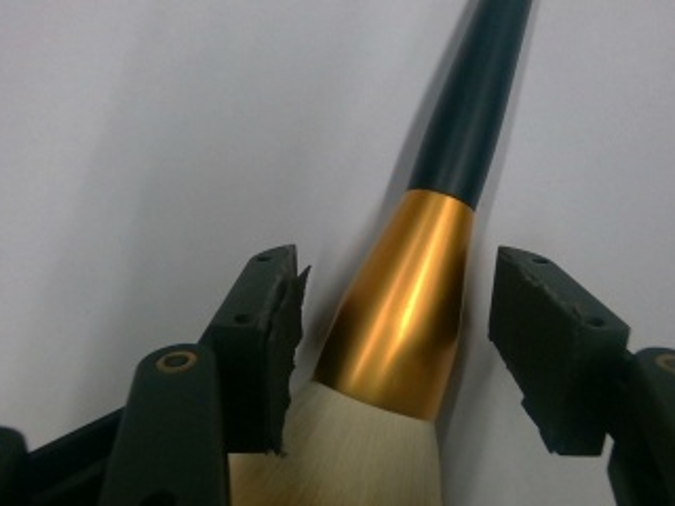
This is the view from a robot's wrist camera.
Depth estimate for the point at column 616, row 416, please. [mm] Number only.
65
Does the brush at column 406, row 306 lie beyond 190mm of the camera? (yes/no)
no
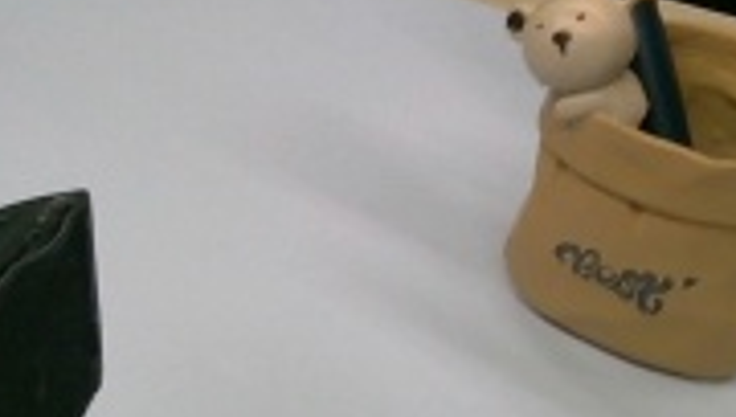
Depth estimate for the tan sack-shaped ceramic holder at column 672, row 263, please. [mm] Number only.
224
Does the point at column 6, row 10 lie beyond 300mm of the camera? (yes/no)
yes
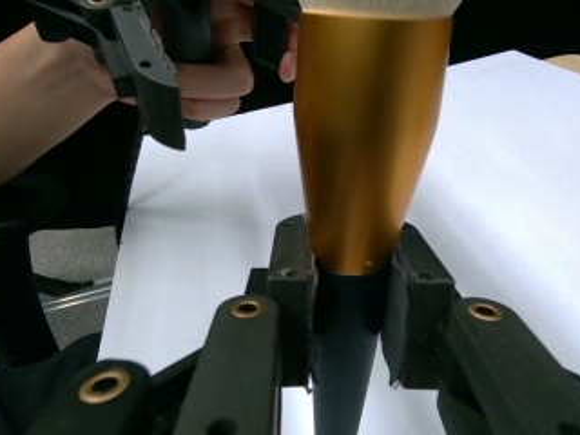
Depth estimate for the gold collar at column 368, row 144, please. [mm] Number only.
58
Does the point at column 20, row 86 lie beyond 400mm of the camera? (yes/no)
no
